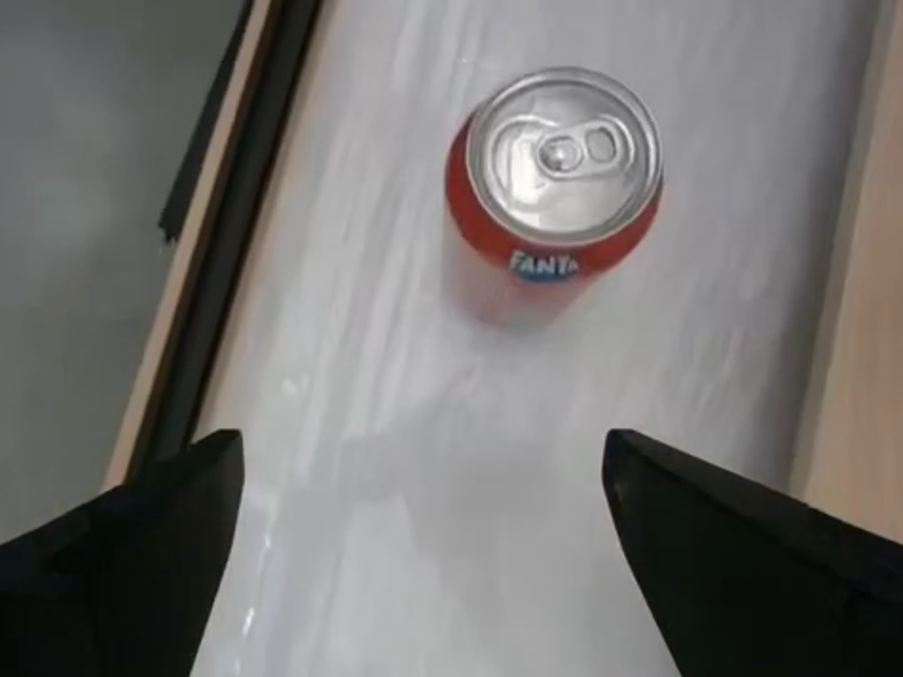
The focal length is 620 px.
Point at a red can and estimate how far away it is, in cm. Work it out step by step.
Location: (552, 167)
Edge pixels: (448, 194), (659, 194)
Apparent size = 659 - 448 = 211 px
Physical size: about 5.8 cm
Distance from the camera = focal length * physical size / apparent size = 620 * 5.8 / 211 = 17.0 cm
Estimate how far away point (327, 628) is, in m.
0.281
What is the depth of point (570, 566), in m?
0.272
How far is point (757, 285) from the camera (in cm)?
27.7
